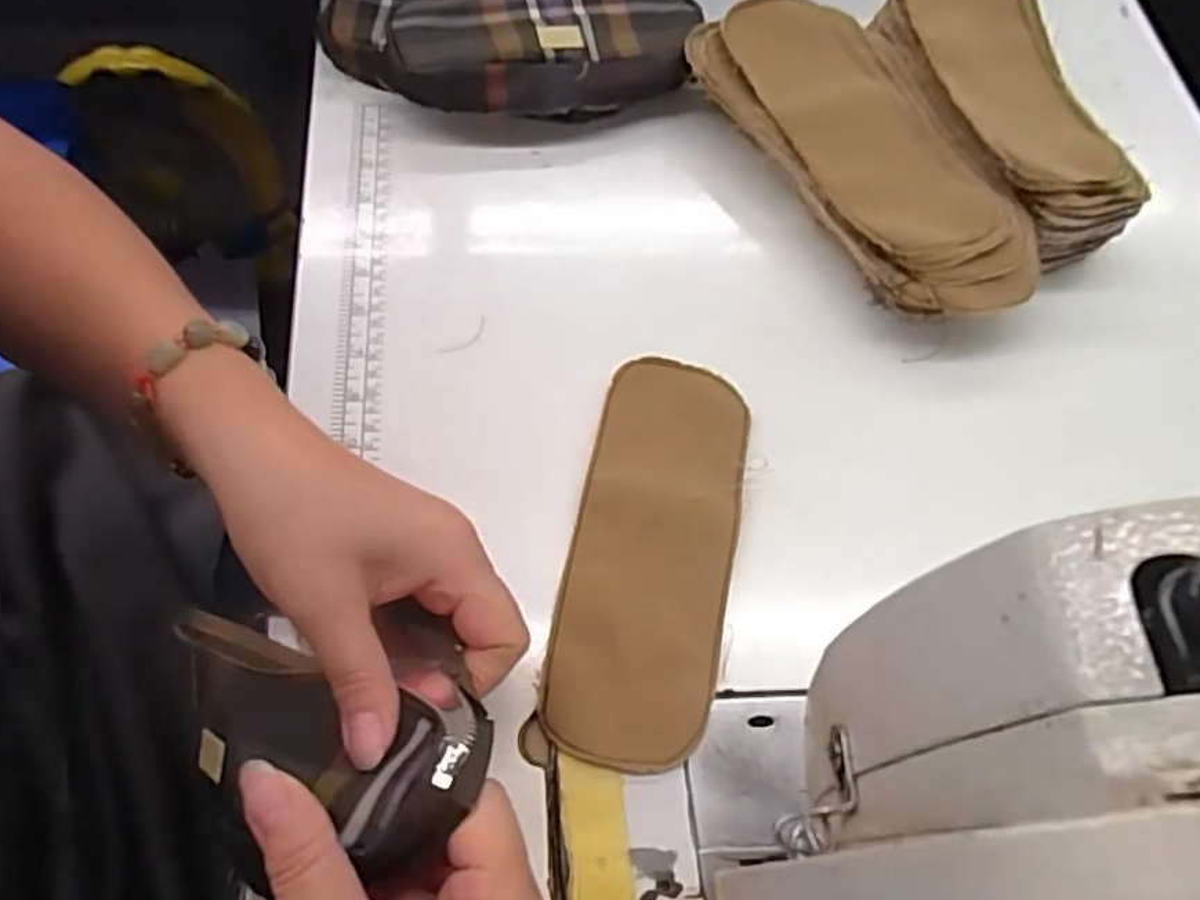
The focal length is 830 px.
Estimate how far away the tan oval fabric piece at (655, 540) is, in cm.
35.9
